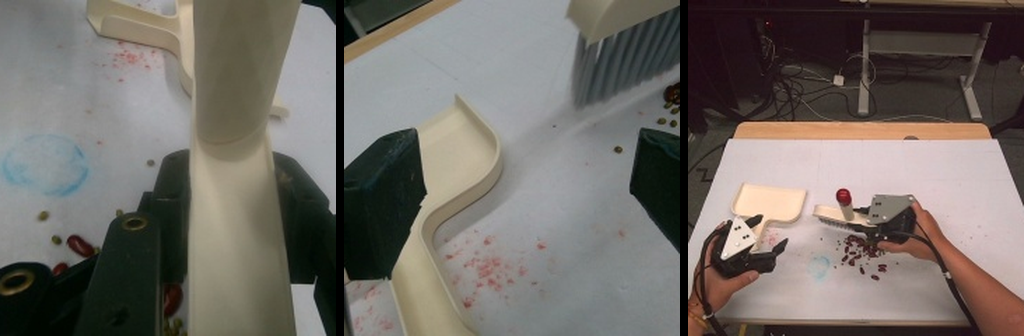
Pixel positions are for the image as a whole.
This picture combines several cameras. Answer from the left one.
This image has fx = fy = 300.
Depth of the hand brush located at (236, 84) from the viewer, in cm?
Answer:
The hand brush located at (236, 84) sits 8.5 cm from the camera.
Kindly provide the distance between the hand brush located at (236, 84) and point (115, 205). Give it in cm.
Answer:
The hand brush located at (236, 84) and point (115, 205) are 12.7 cm apart.
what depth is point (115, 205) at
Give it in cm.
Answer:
Along the camera's viewing axis, point (115, 205) is 19.2 cm out.
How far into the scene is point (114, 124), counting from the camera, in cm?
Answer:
Along the camera's viewing axis, point (114, 124) is 22.8 cm out.
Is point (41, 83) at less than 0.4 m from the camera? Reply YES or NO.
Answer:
YES
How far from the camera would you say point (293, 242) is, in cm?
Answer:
Point (293, 242) has a depth from the camera of 7.8 cm.
